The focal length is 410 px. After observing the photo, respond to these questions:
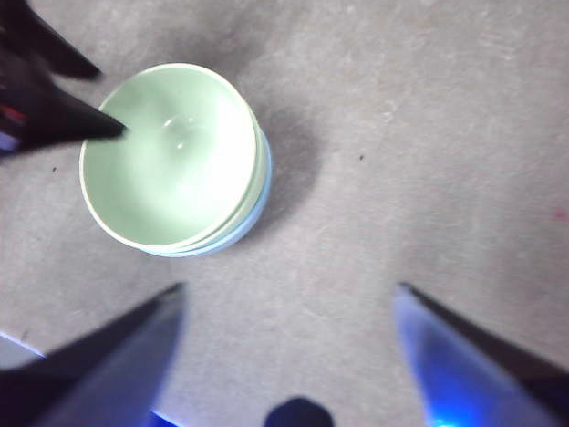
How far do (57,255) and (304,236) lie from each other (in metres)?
0.23

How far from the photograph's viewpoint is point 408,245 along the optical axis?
32.9cm

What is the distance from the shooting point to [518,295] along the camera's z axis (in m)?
0.30

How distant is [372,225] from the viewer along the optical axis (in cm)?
33.9

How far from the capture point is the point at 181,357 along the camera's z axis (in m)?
0.09

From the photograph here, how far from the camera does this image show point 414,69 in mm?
380

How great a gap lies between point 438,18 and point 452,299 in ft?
0.88

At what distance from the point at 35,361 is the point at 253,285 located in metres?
0.28

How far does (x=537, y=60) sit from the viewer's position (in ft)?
1.19

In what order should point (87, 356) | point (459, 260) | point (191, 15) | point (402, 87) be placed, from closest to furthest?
point (87, 356) → point (459, 260) → point (402, 87) → point (191, 15)

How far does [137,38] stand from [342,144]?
0.26 m

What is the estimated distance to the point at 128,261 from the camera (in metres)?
0.37

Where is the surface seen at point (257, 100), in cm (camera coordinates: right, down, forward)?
(-2.6, -11.0, 40.0)

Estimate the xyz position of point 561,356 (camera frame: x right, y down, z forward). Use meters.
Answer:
(0.194, 0.100, 0.285)

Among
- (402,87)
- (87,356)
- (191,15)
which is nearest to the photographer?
(87,356)

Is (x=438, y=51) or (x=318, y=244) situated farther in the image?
(x=438, y=51)

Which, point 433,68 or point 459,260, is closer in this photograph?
point 459,260

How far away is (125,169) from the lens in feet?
1.10

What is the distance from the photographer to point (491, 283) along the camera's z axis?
0.31 metres

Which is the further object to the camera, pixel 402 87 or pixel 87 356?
pixel 402 87

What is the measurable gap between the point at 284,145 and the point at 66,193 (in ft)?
0.71

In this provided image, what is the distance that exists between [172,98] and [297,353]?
8.82 inches

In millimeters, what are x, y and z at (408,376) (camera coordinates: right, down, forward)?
(24, 32, 80)
